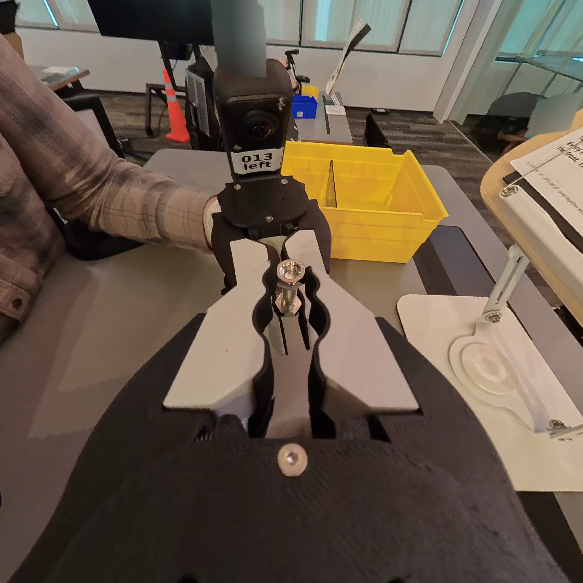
<question>Is the spot at [38, 213] more in the foreground than the spot at [241, 378]?
[a] No [b] Yes</question>
<answer>a</answer>
<question>Distance of the spot at [496, 216] from the lens?
[a] 0.125m [b] 0.239m</question>
<answer>b</answer>
<question>Kindly provide the distance between the spot at [509, 514] and the spot at [496, 216].
[a] 0.276m [b] 0.154m</question>
<answer>a</answer>
<question>I want the one farther from the camera, the spot at [151, 32] or the spot at [485, 38].
[a] the spot at [485, 38] [b] the spot at [151, 32]</question>
<answer>a</answer>
<question>Camera-to-spot at [509, 514] range?
[a] 0.189m [b] 0.046m [c] 0.093m [d] 0.384m</question>
<answer>b</answer>
